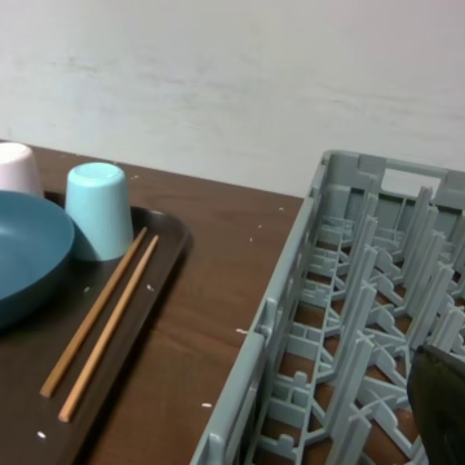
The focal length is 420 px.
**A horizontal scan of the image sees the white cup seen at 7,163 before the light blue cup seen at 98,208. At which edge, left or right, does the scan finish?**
Right

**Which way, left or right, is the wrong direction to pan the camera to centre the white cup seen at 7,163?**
Right

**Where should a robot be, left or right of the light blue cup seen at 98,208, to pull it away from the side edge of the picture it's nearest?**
Right

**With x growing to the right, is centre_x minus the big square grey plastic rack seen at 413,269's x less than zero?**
Yes

